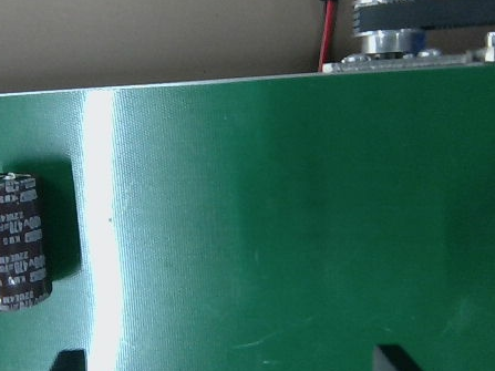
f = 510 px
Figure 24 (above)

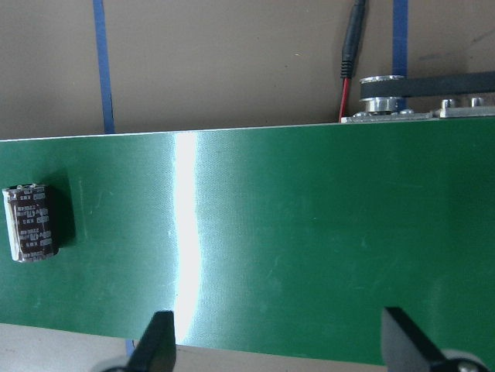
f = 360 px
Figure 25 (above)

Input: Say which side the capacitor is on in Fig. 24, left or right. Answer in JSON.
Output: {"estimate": "left"}
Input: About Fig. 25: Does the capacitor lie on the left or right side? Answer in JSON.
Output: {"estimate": "left"}
